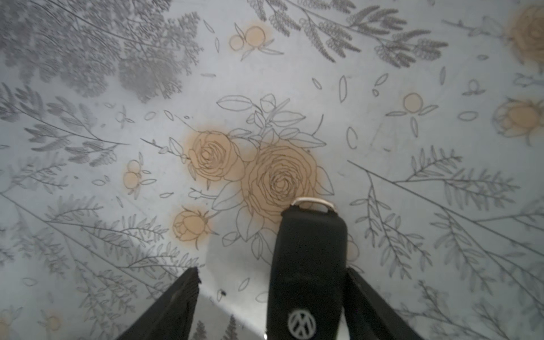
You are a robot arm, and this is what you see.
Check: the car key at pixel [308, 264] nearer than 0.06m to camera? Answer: No.
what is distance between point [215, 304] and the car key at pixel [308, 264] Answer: Around 6.3cm, point to point.
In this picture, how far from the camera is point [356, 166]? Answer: The camera is 9.9cm from point [356, 166].
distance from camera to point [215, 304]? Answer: Somewhere near 10.7cm.
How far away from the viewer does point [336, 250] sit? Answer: The camera is 8.0cm from point [336, 250].
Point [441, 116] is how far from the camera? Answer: I'd say 9.5cm.
